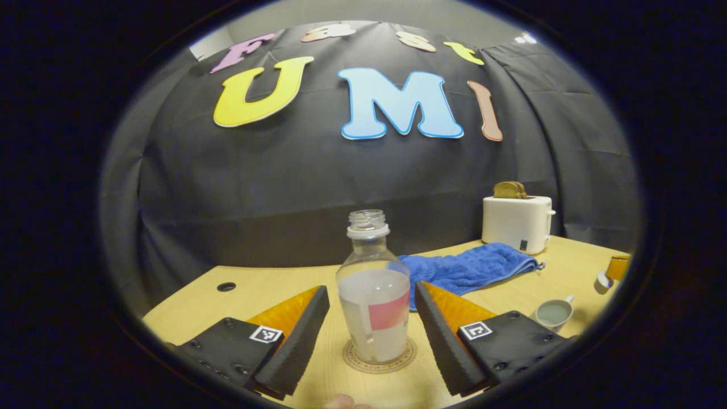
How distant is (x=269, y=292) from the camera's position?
34.1 cm

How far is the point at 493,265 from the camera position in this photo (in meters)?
0.304

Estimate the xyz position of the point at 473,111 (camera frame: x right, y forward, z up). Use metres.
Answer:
(0.400, 0.483, 0.394)

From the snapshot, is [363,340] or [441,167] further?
[441,167]

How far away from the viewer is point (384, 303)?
0.334 ft

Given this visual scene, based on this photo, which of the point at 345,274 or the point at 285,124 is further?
the point at 285,124

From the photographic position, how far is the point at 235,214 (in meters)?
0.430

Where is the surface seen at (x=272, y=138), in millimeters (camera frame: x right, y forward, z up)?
(-247, 421, 212)

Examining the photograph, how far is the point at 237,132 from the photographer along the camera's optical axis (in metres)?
0.403

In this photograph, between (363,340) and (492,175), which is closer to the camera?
(363,340)

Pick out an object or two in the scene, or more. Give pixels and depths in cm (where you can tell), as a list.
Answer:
- round coaster [380,367]
- wooden table [273,284]: 38.4 cm
- water bottle [375,295]
- teapot [554,314]

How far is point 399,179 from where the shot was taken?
0.466 m

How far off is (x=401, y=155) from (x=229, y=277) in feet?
2.099

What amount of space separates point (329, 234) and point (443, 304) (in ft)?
1.318

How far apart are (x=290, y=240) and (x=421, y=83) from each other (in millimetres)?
694

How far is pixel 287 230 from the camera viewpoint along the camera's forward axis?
0.455 m

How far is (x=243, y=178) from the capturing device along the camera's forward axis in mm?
420

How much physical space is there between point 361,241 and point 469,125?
620 mm
